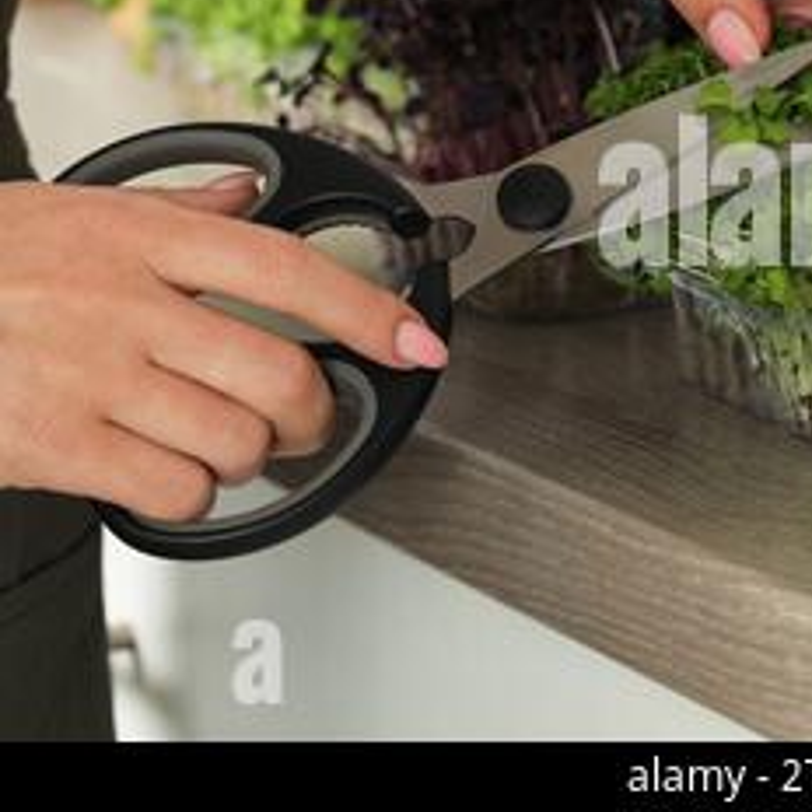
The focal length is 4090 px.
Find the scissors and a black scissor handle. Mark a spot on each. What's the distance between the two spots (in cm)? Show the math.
Scissors: at (432, 288), depth ≈ 90.9 cm
Black scissor handle: at (351, 376), depth ≈ 89.0 cm
Gap across the image ≈ 2.5 cm
Depth gap = 90.9 − 89.0 = 1.9 cm
Distance = √(gap across the image² + depth gap²) = √(2.5² + 1.9²) = 3.1 cm
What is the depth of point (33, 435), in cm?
85.6
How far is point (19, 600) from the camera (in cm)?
104.5
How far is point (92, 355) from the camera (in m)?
0.853
